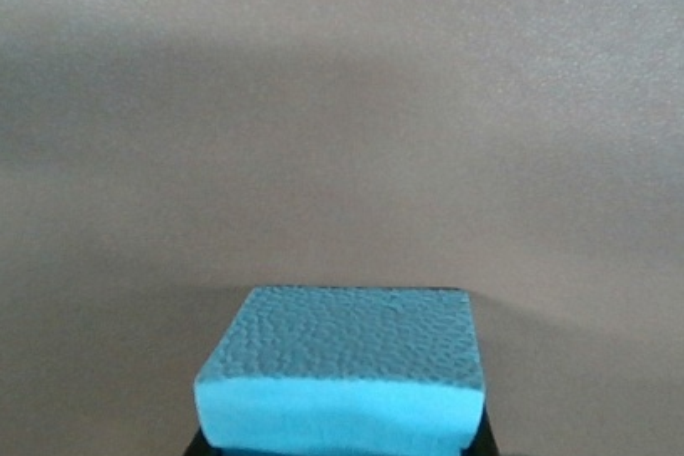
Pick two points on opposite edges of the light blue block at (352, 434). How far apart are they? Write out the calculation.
Real size ≈ 5.2 cm
Edges: (207, 434), (473, 434)
Size in pixels = 473 − 207 = 266 px
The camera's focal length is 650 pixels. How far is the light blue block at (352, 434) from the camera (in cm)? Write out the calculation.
Depth = focal length × real size ÷ size in pixels = 650 × 5.2 ÷ 266 = 12.7 cm
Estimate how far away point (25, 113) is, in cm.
17.3
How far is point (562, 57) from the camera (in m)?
0.170
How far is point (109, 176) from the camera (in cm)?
17.6
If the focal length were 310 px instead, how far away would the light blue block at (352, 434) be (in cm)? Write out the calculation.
Depth = focal length × real size ÷ size in pixels = 310 × 5.2 ÷ 266 = 6.1 cm
